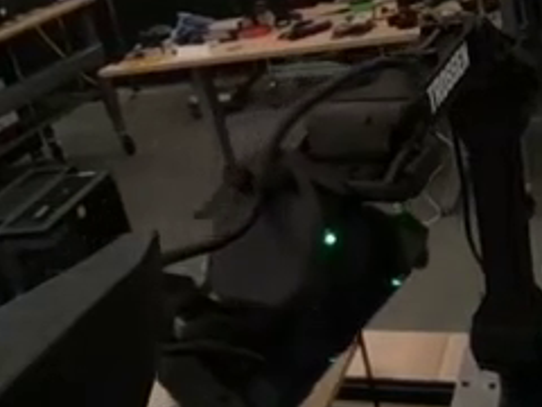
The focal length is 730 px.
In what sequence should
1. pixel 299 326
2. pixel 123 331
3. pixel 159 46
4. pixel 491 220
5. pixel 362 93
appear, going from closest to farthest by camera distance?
pixel 123 331 → pixel 299 326 → pixel 362 93 → pixel 491 220 → pixel 159 46

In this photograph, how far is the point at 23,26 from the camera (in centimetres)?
367.7

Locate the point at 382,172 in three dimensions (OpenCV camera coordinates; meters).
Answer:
(0.060, -0.017, 0.390)

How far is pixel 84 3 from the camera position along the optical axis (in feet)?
13.57

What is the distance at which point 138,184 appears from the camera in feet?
12.98

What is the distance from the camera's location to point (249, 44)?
3129 millimetres

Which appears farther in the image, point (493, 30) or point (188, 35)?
point (188, 35)

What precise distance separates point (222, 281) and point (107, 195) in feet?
8.10

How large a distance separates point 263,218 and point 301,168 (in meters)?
0.03

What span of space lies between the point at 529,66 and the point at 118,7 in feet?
15.15

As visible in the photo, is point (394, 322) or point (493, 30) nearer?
point (493, 30)

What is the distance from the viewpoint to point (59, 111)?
13.618ft

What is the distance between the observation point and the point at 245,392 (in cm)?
38.2

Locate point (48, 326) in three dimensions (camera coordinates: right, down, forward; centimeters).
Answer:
(-2.3, 1.2, 7.7)

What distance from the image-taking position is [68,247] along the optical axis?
99.51 inches

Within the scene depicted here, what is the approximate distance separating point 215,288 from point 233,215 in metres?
0.04

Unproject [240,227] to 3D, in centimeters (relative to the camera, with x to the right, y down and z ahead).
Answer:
(-1.5, 1.1, 36.7)

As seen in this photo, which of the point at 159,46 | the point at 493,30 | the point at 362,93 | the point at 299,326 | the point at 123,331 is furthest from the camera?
the point at 159,46

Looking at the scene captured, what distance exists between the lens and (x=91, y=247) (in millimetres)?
2652

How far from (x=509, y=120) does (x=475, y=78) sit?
0.07 meters

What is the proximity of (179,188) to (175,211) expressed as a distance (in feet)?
0.86

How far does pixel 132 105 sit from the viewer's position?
5.28 metres

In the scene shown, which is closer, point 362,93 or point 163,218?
point 362,93
